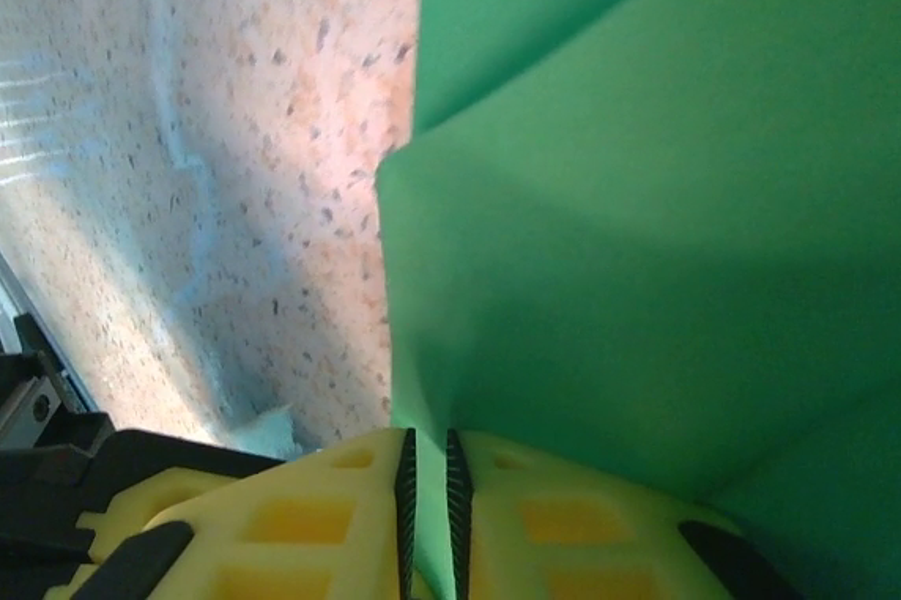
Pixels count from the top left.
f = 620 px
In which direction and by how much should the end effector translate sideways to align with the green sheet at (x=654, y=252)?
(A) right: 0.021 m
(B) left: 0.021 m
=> (A) right: 0.021 m
